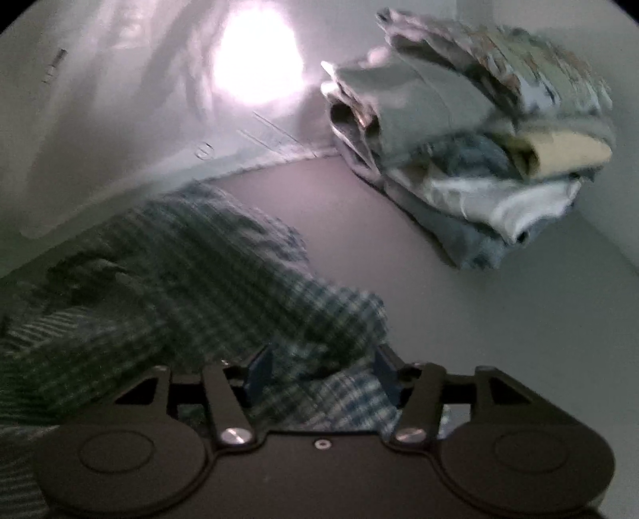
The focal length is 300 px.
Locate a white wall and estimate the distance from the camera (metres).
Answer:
[120, 100], 0.267 metres

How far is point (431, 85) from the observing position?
0.677 feet

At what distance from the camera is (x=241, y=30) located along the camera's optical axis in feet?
0.916

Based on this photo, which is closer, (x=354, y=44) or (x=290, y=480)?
(x=290, y=480)

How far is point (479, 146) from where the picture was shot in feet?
0.724

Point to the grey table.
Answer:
(499, 339)

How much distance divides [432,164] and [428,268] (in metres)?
0.101

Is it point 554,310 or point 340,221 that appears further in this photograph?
point 340,221

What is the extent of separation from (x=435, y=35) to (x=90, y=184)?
481 millimetres

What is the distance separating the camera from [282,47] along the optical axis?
0.324m

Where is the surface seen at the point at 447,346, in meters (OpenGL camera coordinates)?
(0.098, -0.056, -0.223)

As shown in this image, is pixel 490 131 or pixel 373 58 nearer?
pixel 490 131

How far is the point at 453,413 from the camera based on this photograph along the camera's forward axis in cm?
17.5

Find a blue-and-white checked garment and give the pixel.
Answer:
[192,272]

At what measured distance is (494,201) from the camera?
0.240 meters

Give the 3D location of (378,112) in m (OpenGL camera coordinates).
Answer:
(0.041, 0.132, -0.209)

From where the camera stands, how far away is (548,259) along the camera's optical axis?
0.286 meters

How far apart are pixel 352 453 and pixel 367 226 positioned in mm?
294

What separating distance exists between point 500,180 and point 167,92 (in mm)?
419

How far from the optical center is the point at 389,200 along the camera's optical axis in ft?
1.192
